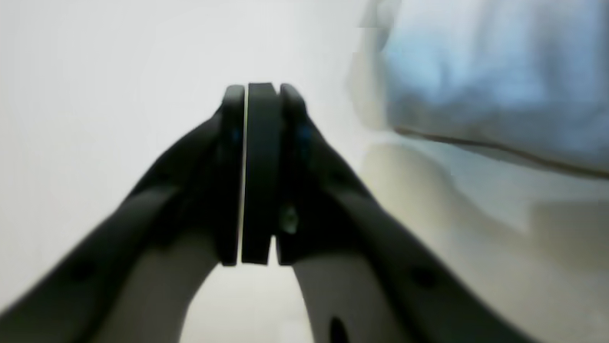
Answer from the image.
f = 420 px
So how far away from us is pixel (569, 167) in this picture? 7.1 in.
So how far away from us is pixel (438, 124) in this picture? 7.4 in.
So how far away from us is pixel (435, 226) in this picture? 7.7 in.
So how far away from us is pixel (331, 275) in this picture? 3.3 in.
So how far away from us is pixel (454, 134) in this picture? 7.4 in.
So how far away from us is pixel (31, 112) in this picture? 9.8 in.
